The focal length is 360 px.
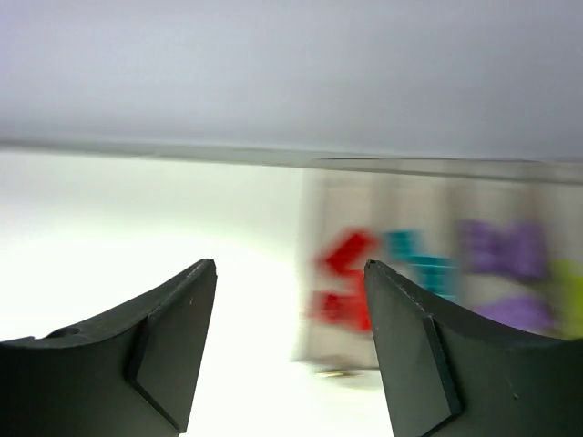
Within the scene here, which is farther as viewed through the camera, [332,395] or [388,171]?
[388,171]

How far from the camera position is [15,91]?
53.4 centimetres

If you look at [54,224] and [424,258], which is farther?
[54,224]

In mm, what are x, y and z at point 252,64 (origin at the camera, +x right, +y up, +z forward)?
(-39, 169, 395)

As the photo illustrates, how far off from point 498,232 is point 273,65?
0.312 meters

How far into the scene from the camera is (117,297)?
0.461 m

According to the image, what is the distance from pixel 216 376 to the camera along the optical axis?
1.304ft

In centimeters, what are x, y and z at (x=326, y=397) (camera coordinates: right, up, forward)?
(4.0, -18.7, 36.9)

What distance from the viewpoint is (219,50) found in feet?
1.268

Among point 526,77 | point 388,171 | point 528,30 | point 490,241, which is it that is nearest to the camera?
point 528,30

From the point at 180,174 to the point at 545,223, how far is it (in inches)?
18.51

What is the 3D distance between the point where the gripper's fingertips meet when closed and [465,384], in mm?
92

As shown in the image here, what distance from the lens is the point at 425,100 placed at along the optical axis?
39.5cm

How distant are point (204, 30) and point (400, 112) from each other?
0.770ft

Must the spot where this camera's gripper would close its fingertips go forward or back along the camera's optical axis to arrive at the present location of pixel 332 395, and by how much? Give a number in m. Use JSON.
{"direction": "forward", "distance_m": 0.220}

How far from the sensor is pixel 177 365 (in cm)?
10.2

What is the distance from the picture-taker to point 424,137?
1.479 ft

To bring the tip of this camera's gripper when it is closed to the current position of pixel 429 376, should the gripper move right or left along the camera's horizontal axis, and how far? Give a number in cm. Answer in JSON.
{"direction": "right", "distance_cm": 3.1}

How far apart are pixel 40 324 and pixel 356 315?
0.407 meters

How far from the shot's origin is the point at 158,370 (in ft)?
0.290

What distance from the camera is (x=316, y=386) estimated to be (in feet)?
1.230

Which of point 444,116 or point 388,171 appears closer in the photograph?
point 444,116

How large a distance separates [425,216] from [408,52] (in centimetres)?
18.8

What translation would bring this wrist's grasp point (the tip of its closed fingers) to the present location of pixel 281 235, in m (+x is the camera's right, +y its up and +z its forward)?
(-0.008, -0.002, 0.306)

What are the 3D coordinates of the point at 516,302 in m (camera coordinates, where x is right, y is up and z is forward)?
(0.217, -0.081, 0.337)

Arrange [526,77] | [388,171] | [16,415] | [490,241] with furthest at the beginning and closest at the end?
[388,171], [490,241], [526,77], [16,415]

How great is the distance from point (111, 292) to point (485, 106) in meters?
0.502
